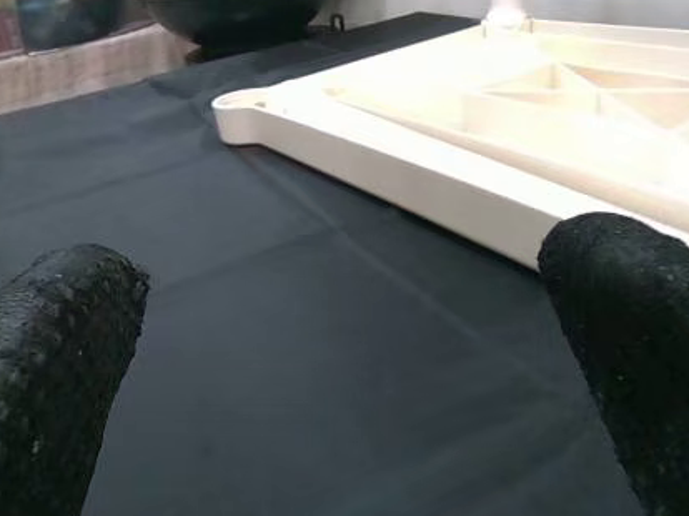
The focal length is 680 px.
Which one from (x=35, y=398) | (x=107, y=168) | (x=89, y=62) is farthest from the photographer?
(x=89, y=62)

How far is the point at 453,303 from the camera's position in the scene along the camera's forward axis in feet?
1.11

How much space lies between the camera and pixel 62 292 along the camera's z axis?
0.08m

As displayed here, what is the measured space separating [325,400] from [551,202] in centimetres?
15.2

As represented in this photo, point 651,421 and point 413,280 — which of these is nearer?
point 651,421

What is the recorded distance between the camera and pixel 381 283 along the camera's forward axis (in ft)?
1.20

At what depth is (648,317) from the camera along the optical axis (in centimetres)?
8.0

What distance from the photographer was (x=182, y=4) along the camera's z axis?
1.02 meters

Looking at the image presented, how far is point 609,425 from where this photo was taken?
92mm

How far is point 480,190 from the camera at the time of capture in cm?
38.2

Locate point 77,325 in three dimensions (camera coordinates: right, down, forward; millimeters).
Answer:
(-31, 8, 79)

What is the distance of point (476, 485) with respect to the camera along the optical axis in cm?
24.1

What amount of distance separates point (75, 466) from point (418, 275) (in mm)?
297

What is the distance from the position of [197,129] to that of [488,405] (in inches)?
18.32

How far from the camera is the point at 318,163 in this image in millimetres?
510

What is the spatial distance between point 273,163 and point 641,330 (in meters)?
0.48

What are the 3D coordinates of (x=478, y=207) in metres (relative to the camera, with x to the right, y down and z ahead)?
(0.075, -0.030, 0.384)

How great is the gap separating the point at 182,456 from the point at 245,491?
34mm

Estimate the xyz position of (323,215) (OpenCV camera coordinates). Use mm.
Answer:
(-14, -29, 447)

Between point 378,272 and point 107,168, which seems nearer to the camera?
point 378,272

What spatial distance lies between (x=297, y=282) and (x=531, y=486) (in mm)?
177

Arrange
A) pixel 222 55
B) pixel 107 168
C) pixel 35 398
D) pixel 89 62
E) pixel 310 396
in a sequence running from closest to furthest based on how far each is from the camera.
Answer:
pixel 35 398 → pixel 310 396 → pixel 107 168 → pixel 222 55 → pixel 89 62

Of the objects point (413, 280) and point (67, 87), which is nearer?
point (413, 280)
